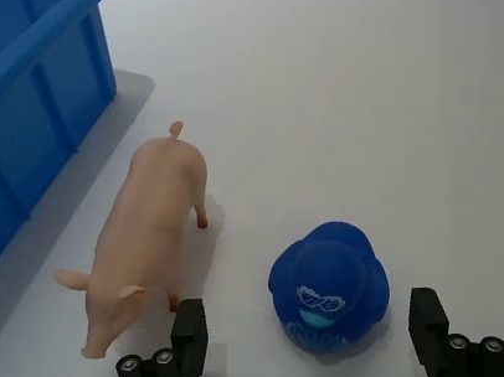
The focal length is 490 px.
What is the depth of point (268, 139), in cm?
27.4
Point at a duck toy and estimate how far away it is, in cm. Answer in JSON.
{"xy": [325, 290], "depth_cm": 16.4}
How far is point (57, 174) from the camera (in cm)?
24.6
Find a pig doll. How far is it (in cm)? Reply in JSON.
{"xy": [140, 239], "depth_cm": 16.8}
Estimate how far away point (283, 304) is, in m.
0.18
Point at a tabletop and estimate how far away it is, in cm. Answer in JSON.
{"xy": [493, 98], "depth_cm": 31.1}
